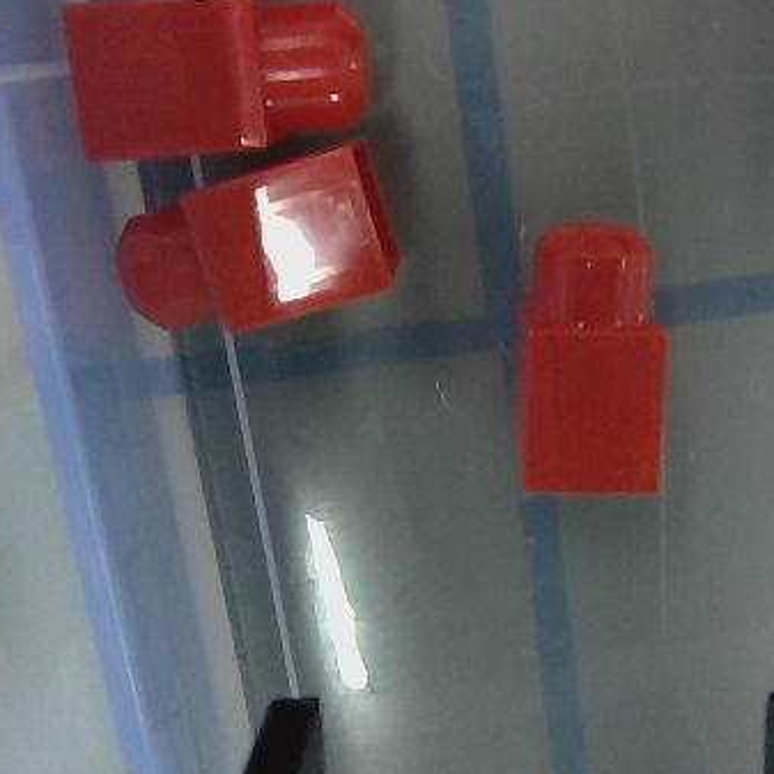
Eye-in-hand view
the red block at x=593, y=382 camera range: 22.8 centimeters
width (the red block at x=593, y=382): 3.1 centimeters
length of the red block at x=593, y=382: 5.9 centimeters
